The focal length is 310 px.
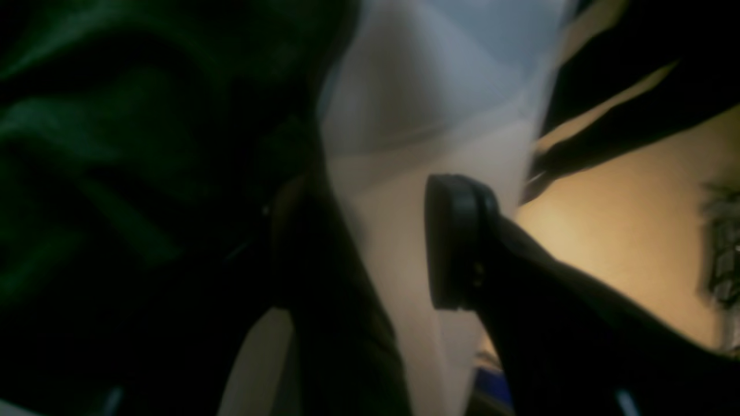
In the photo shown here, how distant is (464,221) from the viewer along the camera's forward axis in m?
0.080

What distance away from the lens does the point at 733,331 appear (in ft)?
4.023

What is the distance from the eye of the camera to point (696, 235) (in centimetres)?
135.1

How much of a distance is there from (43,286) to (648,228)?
5.607ft

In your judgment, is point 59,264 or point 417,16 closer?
point 59,264

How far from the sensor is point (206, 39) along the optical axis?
0.386ft

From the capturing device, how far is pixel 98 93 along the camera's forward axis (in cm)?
10.4

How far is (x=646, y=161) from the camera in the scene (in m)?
1.374

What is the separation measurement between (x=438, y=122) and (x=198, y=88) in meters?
0.106

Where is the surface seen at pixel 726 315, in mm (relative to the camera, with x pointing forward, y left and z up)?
(1253, -1437, -429)

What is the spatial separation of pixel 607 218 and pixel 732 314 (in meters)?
0.659

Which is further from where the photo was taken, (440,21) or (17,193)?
(440,21)

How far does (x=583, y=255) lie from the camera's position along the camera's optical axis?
3.811 ft

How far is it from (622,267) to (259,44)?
1490 mm

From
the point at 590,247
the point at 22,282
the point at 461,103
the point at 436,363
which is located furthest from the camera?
the point at 590,247

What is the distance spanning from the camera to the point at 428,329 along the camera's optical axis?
135mm

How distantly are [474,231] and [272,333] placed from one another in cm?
8.1

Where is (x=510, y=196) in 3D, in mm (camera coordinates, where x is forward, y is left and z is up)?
(161, -69, 7)

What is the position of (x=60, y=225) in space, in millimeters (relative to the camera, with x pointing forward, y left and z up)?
(96, 97, -4)

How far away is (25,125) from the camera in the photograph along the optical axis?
0.094 meters

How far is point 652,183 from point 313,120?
1728mm

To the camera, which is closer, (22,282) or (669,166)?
(22,282)

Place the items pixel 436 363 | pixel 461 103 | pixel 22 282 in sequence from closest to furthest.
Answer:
pixel 22 282 < pixel 436 363 < pixel 461 103
